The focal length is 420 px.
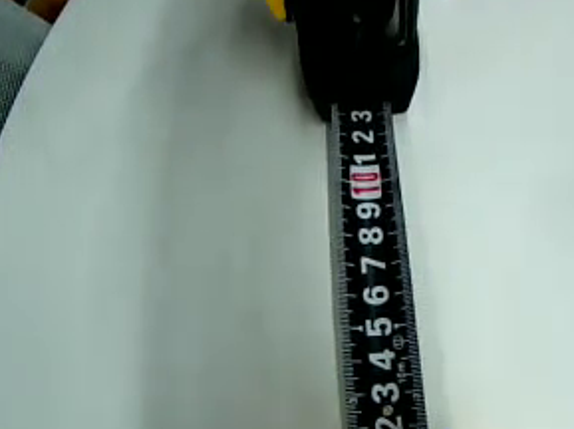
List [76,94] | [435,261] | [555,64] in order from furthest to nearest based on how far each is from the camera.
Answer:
[76,94] → [555,64] → [435,261]

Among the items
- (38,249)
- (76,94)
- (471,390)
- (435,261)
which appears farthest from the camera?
(76,94)

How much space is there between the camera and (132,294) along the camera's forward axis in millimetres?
164

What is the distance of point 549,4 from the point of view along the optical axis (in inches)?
6.78

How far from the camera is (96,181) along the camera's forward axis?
19.7cm

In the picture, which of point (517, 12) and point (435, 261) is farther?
point (517, 12)

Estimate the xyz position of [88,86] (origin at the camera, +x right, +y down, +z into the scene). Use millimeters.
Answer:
(-130, -80, 237)

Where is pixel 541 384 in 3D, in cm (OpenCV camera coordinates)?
(7.9, 5.5, 10.8)

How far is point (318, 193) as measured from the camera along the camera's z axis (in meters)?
0.16

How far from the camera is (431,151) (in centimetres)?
15.2

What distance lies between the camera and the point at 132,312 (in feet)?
0.53

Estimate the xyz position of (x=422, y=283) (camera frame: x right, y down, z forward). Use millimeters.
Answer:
(45, 23, 133)

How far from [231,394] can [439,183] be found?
0.350ft

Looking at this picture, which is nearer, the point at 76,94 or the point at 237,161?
the point at 237,161

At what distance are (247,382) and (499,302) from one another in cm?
9.0

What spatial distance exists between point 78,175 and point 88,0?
0.20 metres

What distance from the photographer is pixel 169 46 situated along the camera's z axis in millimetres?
226

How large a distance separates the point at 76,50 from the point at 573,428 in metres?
0.35

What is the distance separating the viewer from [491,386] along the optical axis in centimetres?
11.3

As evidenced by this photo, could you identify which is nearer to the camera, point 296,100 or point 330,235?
point 330,235

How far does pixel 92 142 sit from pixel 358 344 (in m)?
0.18

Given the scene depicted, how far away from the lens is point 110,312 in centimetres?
16.4

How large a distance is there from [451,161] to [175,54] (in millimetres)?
162
